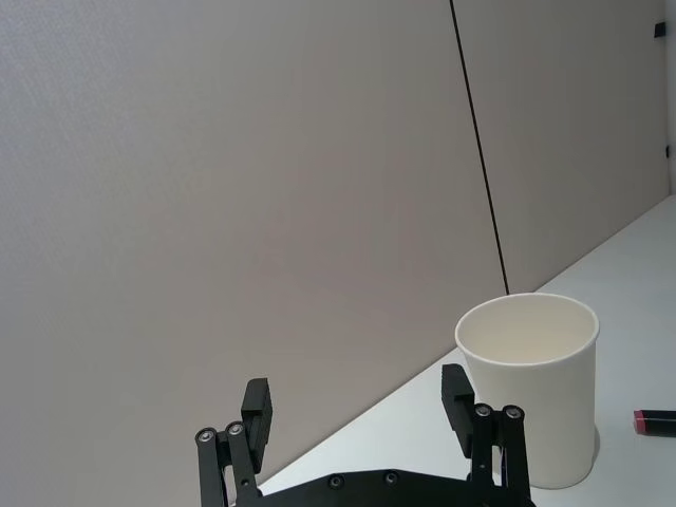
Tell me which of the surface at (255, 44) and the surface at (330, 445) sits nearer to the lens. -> The surface at (255, 44).
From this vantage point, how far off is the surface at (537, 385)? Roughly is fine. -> Around 24 centimeters.
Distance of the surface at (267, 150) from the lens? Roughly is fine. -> Around 33 centimeters.
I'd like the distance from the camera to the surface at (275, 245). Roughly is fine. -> Around 34 centimeters.
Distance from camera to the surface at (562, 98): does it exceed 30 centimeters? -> Yes.
